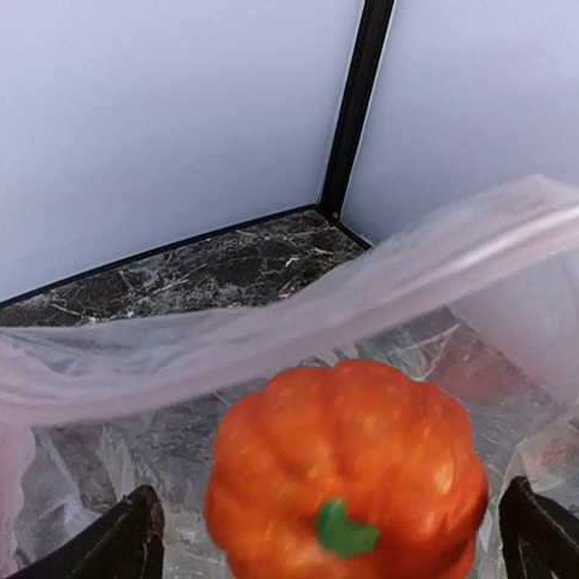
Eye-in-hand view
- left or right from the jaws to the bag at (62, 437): left
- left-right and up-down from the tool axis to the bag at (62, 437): left: 23.2 cm, down: 15.0 cm
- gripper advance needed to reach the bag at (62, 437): 15.6 cm
